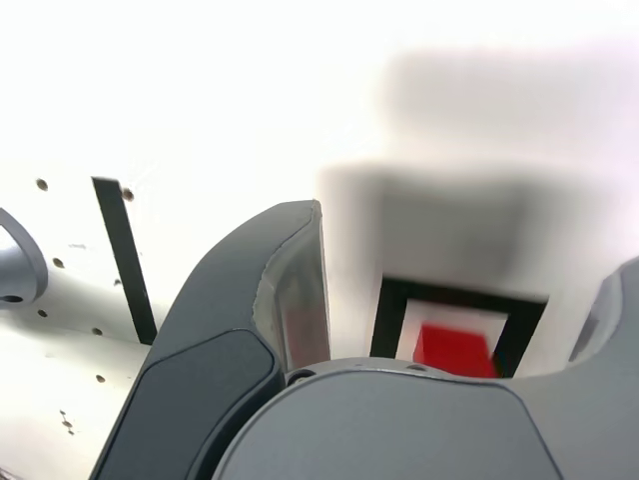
Q1. Now find how far the red cube located at <455, 350> is from the straight black strip located at <125, 260>. Measure in centimeters.
A1. 23.3

Q2. Need to know the nearer one: the straight black strip located at <125, 260> or the red cube located at <455, 350>.
A2. red cube

Q3. For this image, determine the depth of the spot at pixel <555, 167>. Measure in centimeters.
A3. 18.9

Q4. The spot at pixel <504, 321> vs the spot at pixel <174, 388>: is the first one nearer the camera?
A4. No.

Q5. What's the straight distance from the spot at pixel <27, 120> over to the spot at pixel <555, 167>? Measure in centimeters.
A5. 30.0

Q6. For this image, is the spot at pixel <399, 50> less than 40 centimetres away from the camera?
A6. Yes.

Q7. Which one's nearer, the spot at pixel <27, 120> or the spot at pixel <21, 287>?
A7. spot at pixel <27, 120>

